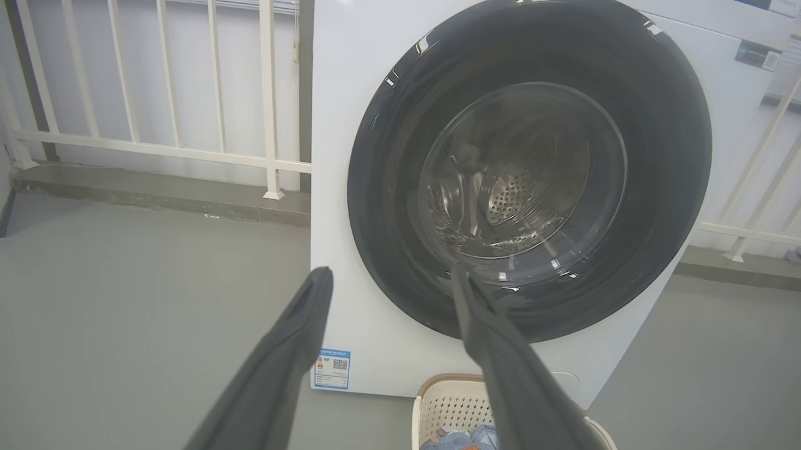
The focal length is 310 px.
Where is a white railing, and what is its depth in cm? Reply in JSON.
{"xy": [270, 94], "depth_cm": 103.6}
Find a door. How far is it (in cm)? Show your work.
Pixel: (664, 156)
Edge pixels: (348, 171), (709, 171)
Size in the image = 709 - 348 = 361 px
True size ≈ 44.4 cm
Depth = focal length * true size / size in the image = 310 * 44.4 / 361 = 38.1 cm
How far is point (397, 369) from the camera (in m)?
0.549
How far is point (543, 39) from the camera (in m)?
0.323
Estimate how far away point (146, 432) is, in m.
0.476
